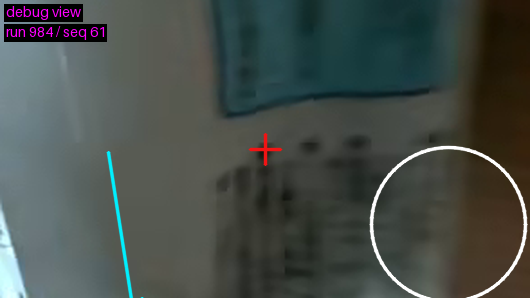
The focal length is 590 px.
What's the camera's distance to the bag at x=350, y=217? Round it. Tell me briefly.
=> About 13 cm.
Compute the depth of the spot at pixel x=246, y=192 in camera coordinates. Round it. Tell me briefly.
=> Looks like 12 cm.
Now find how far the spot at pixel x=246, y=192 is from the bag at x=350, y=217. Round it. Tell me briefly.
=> They're about 2 cm apart.
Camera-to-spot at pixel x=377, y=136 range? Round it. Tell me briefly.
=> The camera is 12 cm from the spot at pixel x=377, y=136.
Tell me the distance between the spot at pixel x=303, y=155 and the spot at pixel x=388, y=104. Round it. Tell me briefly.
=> Roughly 2 cm in a straight line.
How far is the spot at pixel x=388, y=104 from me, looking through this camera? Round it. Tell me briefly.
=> Close to 12 cm.
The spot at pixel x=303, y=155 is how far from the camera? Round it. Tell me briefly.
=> It's 12 cm away.
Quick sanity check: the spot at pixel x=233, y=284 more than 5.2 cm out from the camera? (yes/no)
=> Yes.
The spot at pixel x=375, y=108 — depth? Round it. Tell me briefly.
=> About 12 cm.
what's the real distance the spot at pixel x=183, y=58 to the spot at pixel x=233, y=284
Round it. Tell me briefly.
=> roughly 5 cm
